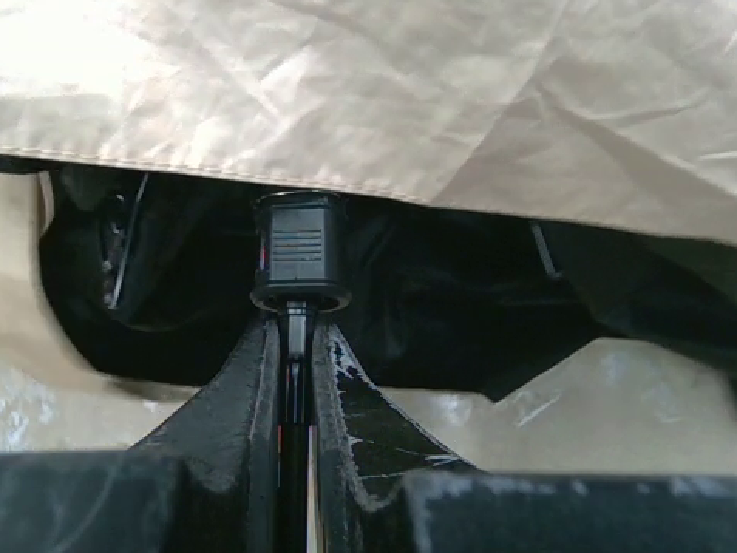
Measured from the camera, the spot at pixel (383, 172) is 0.14 m away.
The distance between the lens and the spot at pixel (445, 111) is 0.13 m.
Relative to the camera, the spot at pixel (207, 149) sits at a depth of 0.13 m.
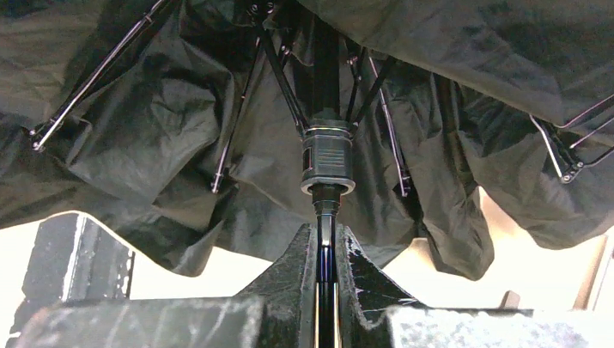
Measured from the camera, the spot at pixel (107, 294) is 0.42 m away.
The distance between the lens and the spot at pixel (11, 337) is 0.40 m.
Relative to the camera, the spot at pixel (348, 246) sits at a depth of 0.11 m.
